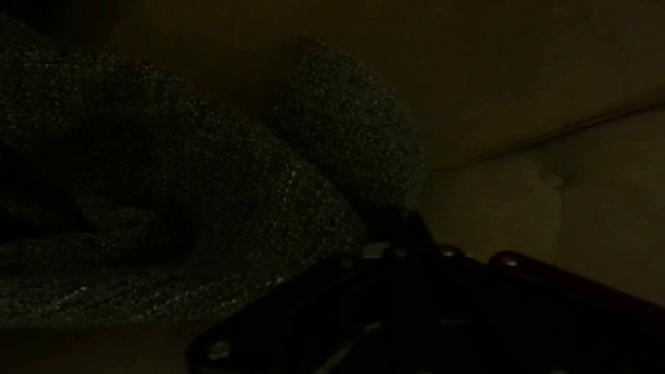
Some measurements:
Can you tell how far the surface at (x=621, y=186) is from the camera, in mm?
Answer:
336 millimetres
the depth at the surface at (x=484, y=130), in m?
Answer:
0.317 metres
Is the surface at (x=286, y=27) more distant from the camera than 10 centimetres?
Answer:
Yes
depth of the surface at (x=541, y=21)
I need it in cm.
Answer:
27.8 centimetres
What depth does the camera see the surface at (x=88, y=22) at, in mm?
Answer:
222 millimetres
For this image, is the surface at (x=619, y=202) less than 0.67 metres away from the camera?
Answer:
Yes
